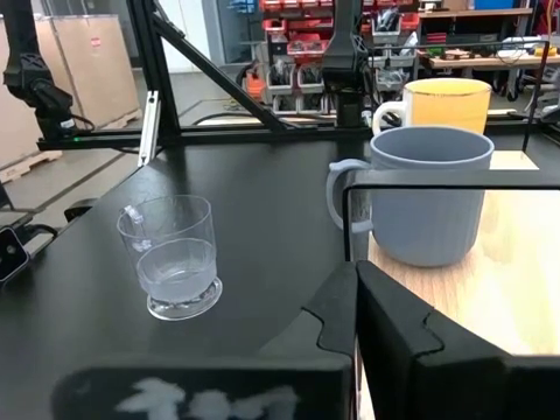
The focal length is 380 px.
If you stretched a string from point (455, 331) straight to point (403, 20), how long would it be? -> I get 225.1 centimetres.
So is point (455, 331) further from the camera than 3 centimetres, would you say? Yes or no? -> yes
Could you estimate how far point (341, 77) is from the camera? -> Approximately 67.4 centimetres.
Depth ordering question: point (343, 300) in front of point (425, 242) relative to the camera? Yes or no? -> yes
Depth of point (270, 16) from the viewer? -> Around 224.7 centimetres.
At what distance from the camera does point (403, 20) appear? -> It's roughly 195.8 centimetres from the lens.
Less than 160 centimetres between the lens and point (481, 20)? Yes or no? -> no
